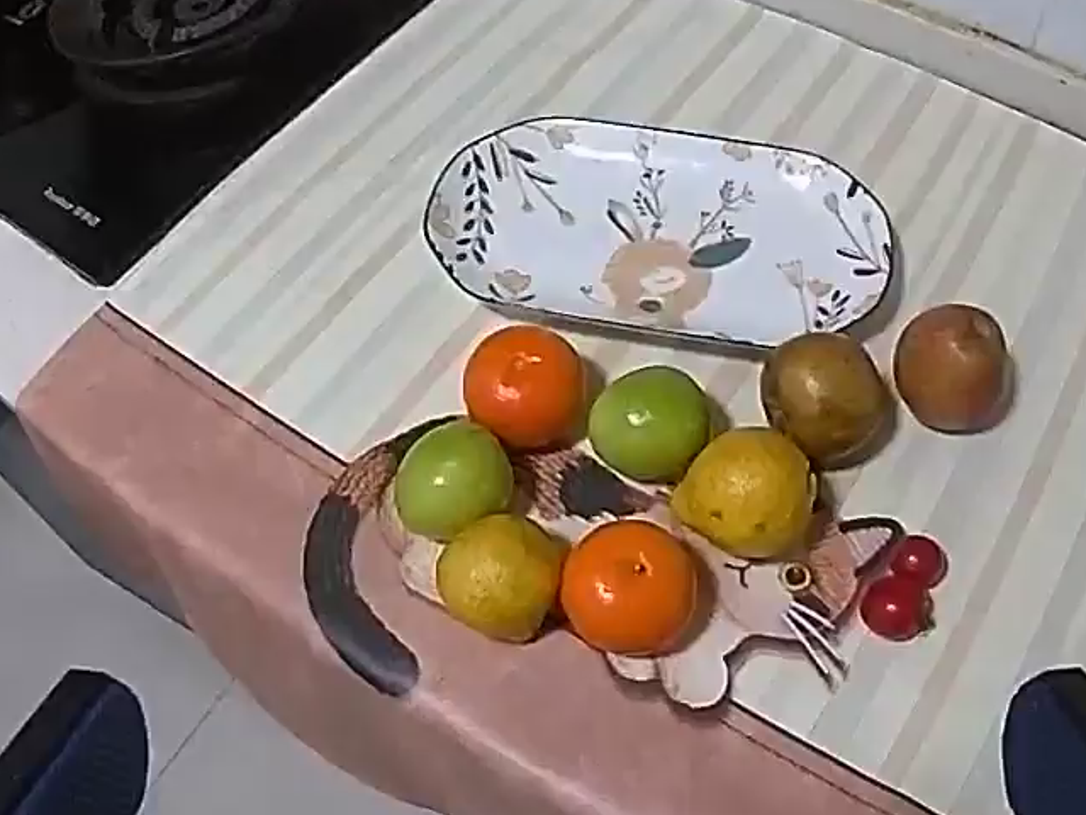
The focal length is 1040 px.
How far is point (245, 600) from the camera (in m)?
0.521
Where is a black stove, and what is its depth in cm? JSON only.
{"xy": [89, 63], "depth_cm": 69.2}
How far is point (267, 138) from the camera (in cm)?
70.0
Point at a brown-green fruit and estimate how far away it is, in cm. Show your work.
Location: (823, 393)
Edges: (794, 339), (855, 460)
Span in the image = sqrt((855 - 794)**2 + (460 - 339)**2) = 136 px
True span ~ 6.8 cm
Distance from the camera = focal length * true span / span in the image = 1040 * 6.8 / 136 = 52.0 cm
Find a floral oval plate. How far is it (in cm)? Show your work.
Location: (608, 224)
Edges: (428, 201), (892, 265)
Span in the image = sqrt((892 - 428)**2 + (265 - 201)**2) = 468 px
True span ~ 27.9 cm
Distance from the camera = focal length * true span / span in the image = 1040 * 27.9 / 468 = 62.0 cm
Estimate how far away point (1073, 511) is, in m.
0.509
